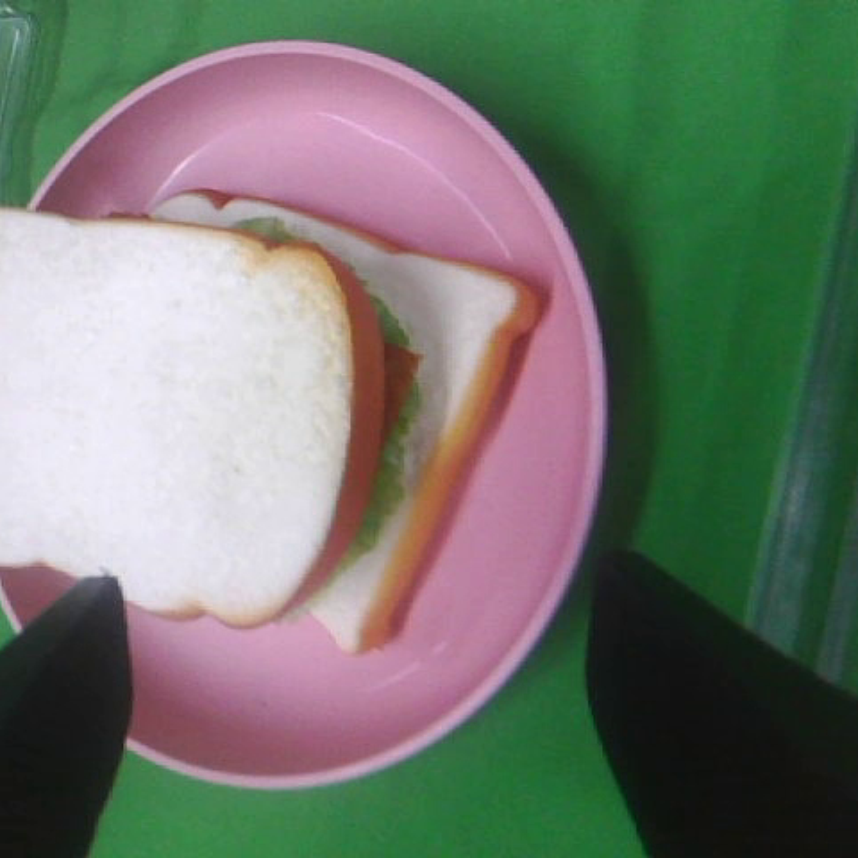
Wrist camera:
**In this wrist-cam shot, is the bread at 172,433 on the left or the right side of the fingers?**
left

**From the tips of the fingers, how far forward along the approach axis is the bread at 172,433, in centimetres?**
11.6 centimetres

